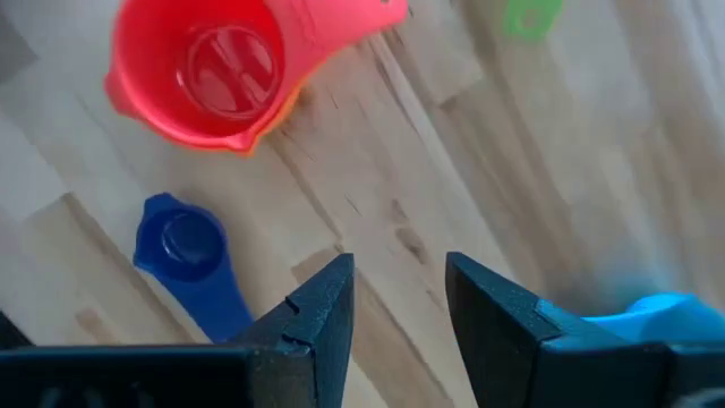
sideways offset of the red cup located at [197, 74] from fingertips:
0.11 m left
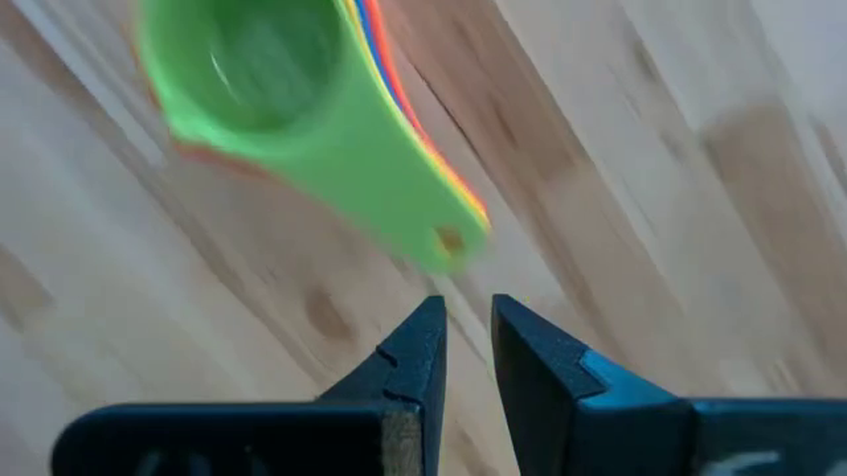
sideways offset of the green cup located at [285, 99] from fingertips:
0.06 m left
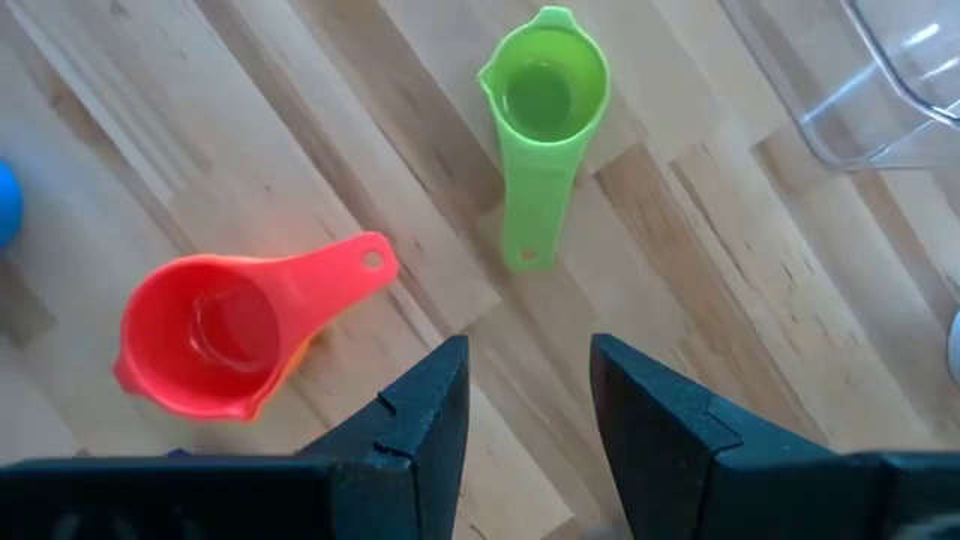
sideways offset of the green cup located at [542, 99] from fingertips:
0.02 m right
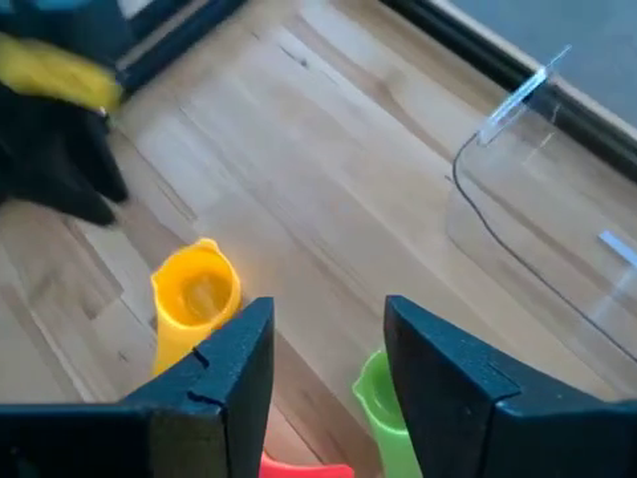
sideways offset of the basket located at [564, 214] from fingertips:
0.23 m right
